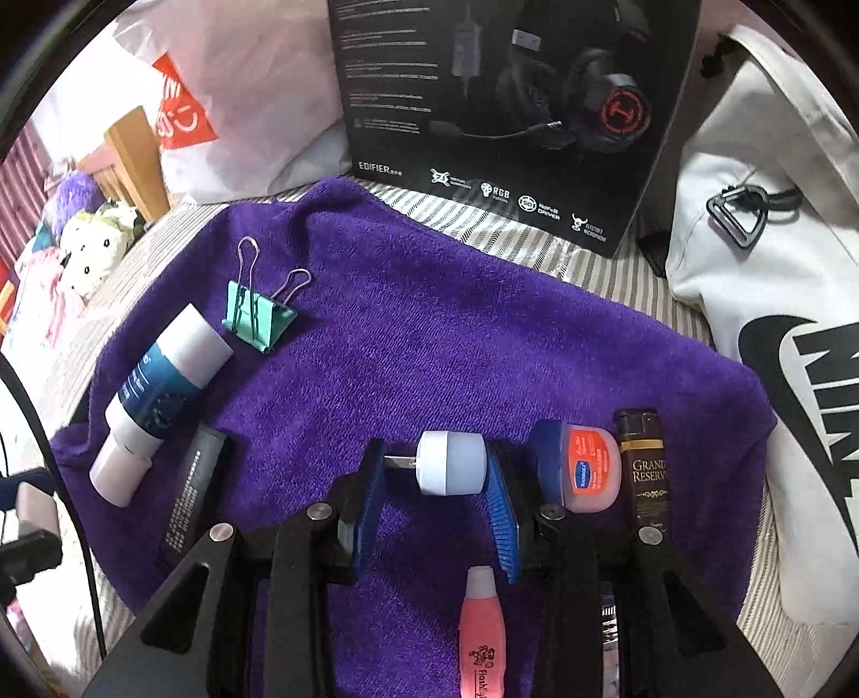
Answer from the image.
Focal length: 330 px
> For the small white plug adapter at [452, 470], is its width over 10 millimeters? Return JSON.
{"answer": true}
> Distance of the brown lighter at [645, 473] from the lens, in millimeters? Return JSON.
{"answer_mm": 110}
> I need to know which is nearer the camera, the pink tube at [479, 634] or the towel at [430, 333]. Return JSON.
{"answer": "pink tube"}
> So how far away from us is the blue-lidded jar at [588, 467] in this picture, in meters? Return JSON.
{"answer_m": 0.103}
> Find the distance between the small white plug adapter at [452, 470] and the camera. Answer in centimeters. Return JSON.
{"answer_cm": 10.4}
